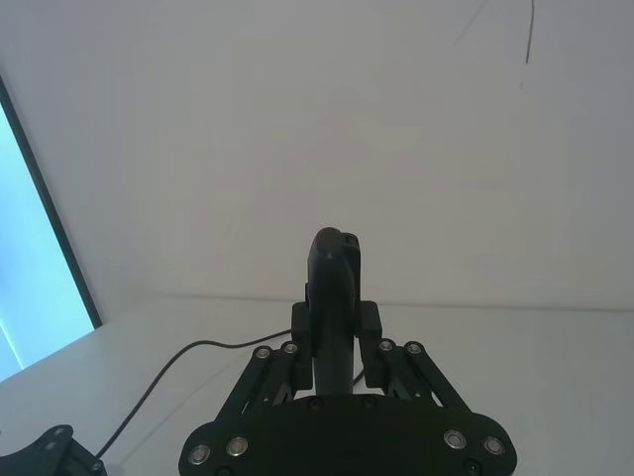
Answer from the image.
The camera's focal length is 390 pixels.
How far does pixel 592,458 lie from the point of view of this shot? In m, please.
0.325 m
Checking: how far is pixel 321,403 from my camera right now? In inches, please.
4.5 in
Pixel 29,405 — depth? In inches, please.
21.2 in
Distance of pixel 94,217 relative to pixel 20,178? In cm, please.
30.2 cm
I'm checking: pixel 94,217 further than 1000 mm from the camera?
no
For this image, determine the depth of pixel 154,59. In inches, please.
25.5 in
